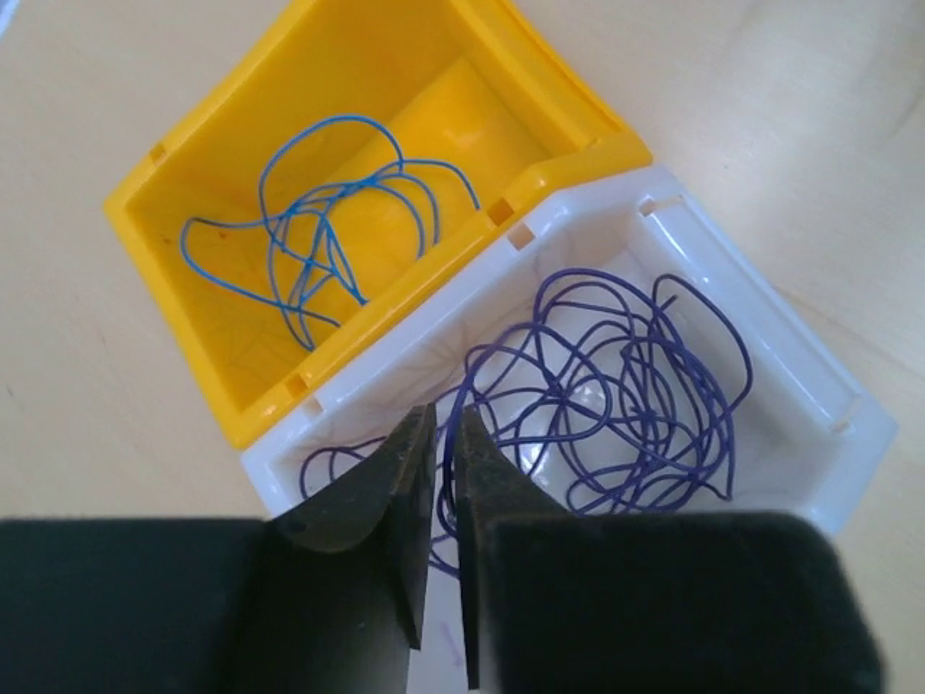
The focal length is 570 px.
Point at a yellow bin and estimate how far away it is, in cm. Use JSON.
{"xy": [470, 90], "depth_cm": 26.0}
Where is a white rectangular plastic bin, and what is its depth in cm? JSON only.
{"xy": [814, 434], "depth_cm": 17.7}
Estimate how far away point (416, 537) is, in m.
0.124
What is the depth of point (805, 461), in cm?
17.5
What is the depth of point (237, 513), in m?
0.288
